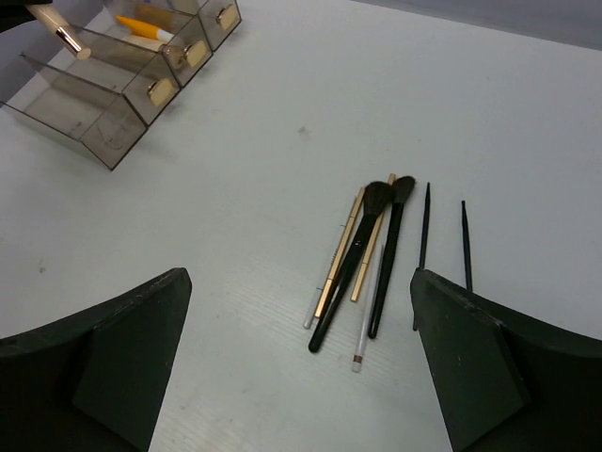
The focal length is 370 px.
Q1. From the camera's view, does the gripper sit left or right of the slim black brush at (404, 184)?
A1. left

Q2. To close up the space between the gripper and the bristled brush at (379, 192), which way should the gripper move sideways?
A2. right

Q3. To line the gripper up with the white pencil at (372, 277) along the image's horizontal axis, should it move left or right?
A3. right

Q4. Using the slim black brush at (404, 184) as the origin, is the white pencil at (372, 277) up or down along the image's vertical axis?
A4. down

